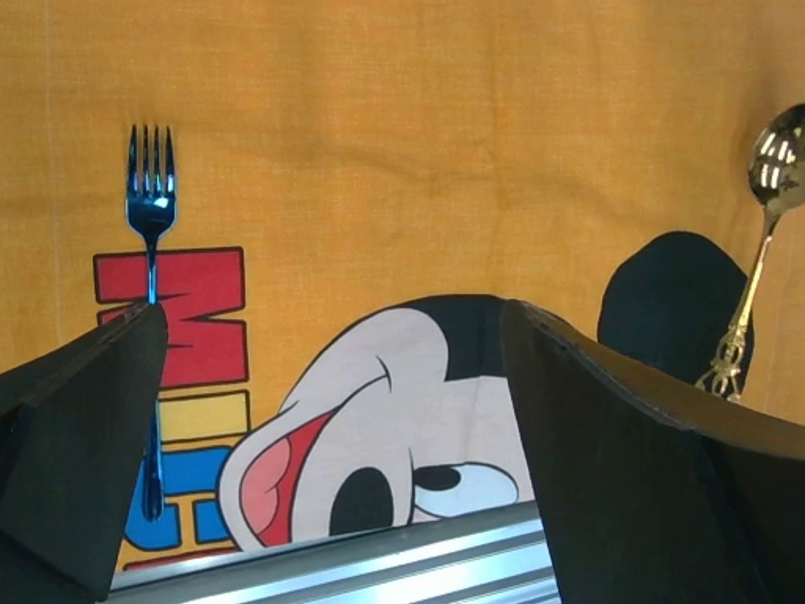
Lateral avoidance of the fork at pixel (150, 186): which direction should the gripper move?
right
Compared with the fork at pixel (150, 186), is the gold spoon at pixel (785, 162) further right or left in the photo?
right
